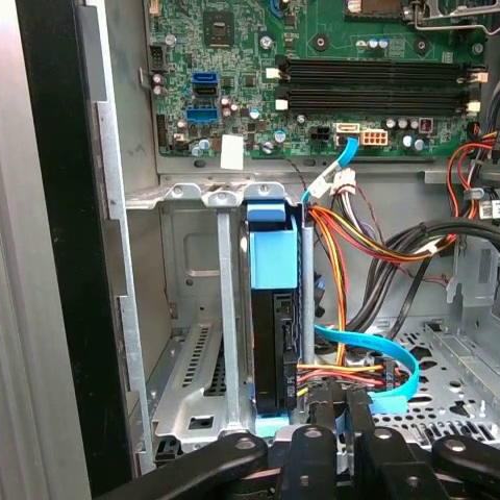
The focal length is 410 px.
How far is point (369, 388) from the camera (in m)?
0.201
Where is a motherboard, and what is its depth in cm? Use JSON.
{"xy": [298, 77], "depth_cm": 29.3}
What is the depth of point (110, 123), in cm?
15.6
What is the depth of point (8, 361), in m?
0.345
